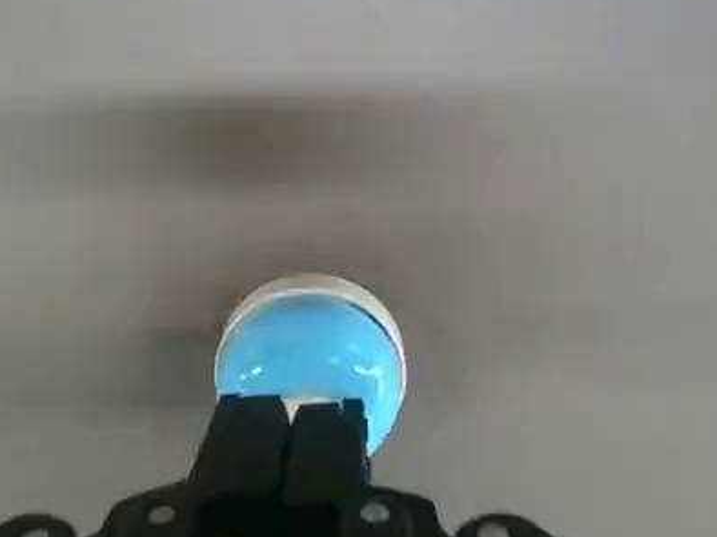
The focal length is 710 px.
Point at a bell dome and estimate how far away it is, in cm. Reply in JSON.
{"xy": [310, 354], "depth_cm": 20.6}
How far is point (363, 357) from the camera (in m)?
0.210
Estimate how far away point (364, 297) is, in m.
0.229
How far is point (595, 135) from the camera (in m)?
0.220
